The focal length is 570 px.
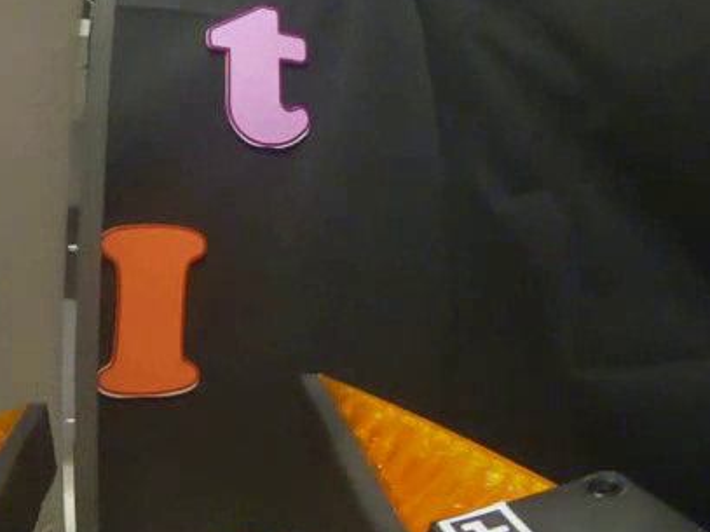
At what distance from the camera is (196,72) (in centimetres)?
80.2

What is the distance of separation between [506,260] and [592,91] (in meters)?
0.357

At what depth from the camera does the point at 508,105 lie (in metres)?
0.969

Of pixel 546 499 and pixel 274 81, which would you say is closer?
pixel 546 499

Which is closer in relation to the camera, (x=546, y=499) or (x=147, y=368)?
(x=546, y=499)

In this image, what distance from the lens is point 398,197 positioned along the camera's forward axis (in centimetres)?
100.3

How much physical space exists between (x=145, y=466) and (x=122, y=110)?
2.145ft

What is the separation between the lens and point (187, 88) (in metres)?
0.795

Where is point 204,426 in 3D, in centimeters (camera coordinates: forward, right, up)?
(85.8, -22.2, -30.3)

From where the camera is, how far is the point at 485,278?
1.021 metres

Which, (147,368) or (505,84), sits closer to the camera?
(147,368)

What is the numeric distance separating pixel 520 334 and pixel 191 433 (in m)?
0.587

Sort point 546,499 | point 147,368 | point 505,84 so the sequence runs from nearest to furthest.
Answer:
point 546,499 < point 147,368 < point 505,84

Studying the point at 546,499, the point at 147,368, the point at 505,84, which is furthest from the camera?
the point at 505,84

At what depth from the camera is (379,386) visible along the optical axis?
3.295 ft

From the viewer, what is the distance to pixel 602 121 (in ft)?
2.754

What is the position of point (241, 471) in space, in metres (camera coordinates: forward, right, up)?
(0.905, -0.164, -0.411)

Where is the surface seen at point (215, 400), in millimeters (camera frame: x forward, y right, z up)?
(860, -208, -250)

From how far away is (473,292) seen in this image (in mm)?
1038

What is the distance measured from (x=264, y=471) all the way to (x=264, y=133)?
0.659m

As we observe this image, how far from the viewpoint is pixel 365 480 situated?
11.2 cm

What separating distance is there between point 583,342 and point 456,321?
26.3 centimetres

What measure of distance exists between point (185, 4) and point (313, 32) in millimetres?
240
